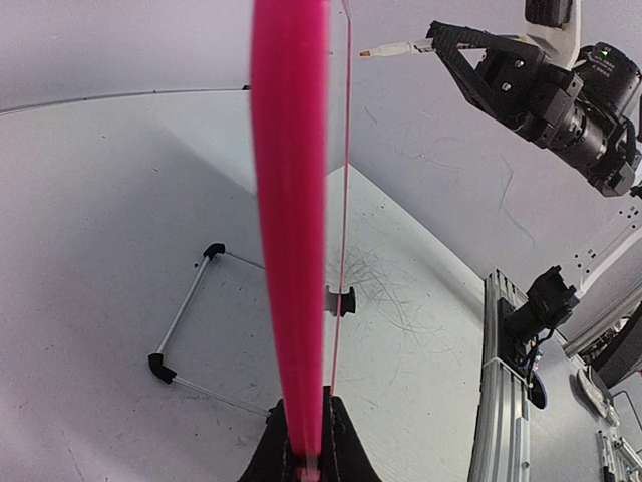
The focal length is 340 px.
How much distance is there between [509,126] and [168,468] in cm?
33.8

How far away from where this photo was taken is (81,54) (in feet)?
1.26

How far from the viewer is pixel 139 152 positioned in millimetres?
397

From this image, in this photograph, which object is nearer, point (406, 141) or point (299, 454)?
point (299, 454)

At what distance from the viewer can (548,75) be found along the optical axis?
0.19 m

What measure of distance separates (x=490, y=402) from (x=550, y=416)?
20.7 cm

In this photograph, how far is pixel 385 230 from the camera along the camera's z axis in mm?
607

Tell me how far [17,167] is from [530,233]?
88.1cm

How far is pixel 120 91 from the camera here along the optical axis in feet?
1.62

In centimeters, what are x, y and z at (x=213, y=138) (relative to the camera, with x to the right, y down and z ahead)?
(-15.9, -15.5, 51.9)

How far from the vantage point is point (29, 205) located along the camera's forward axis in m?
0.25

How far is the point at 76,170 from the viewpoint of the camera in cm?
31.4

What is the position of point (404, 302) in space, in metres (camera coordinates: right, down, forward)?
(0.132, 0.097, 0.470)

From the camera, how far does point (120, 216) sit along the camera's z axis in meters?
0.31

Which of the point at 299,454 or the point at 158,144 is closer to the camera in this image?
the point at 299,454

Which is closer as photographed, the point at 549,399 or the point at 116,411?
the point at 116,411

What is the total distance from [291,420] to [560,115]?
0.832 feet

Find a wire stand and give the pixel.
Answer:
[184, 304]
